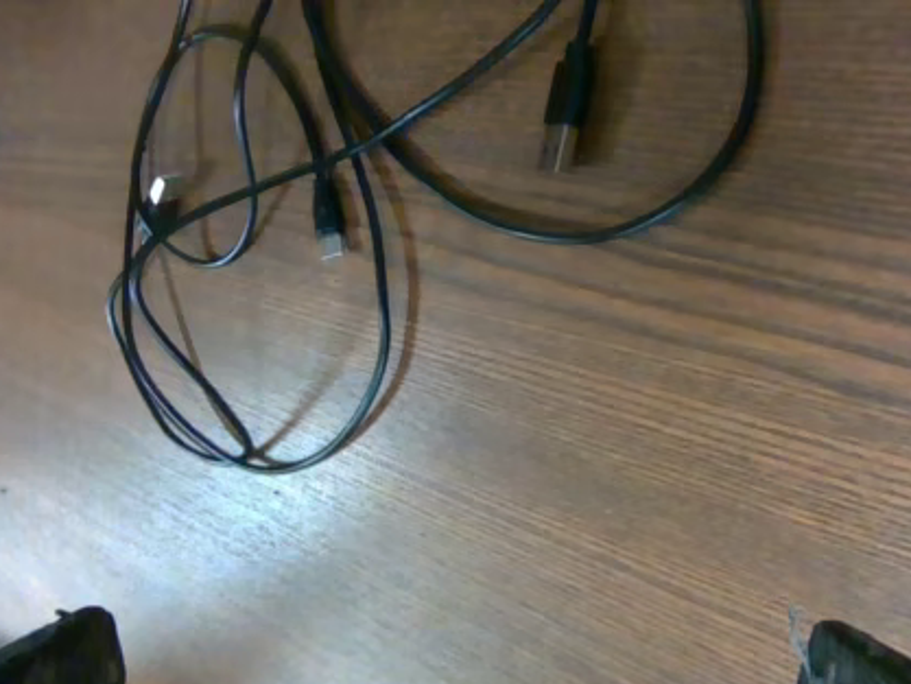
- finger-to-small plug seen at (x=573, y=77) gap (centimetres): 16.0
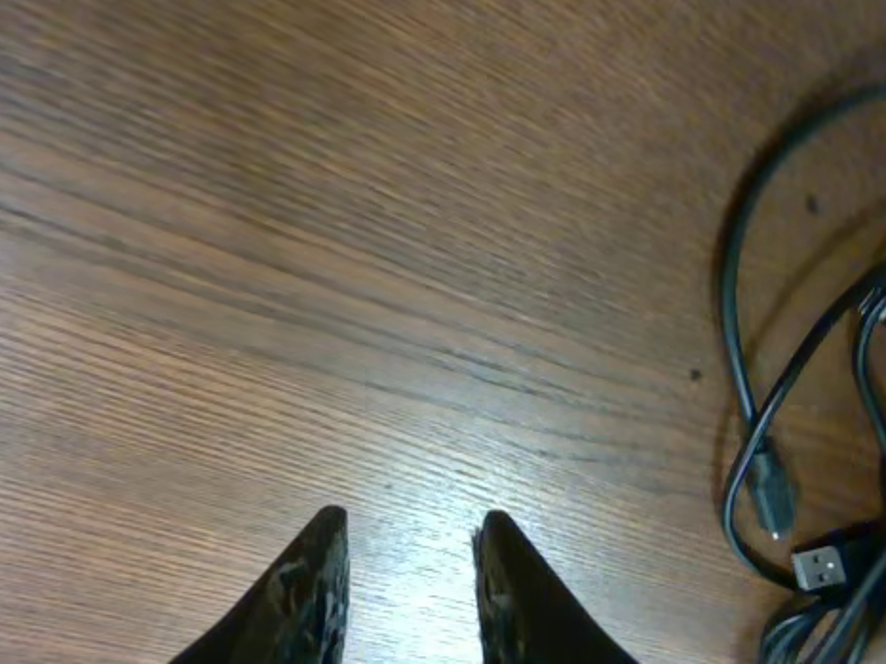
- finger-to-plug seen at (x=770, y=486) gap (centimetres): 14.3
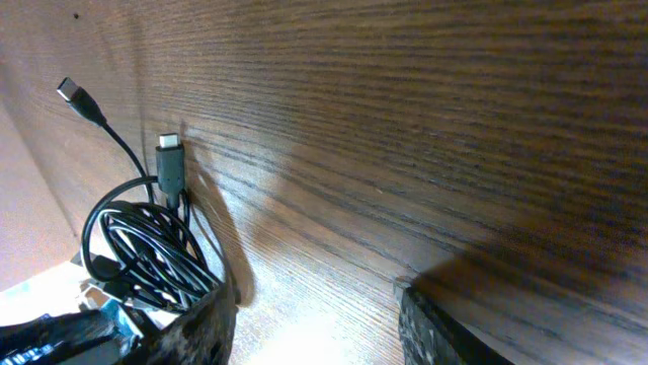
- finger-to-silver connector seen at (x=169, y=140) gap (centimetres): 11.0
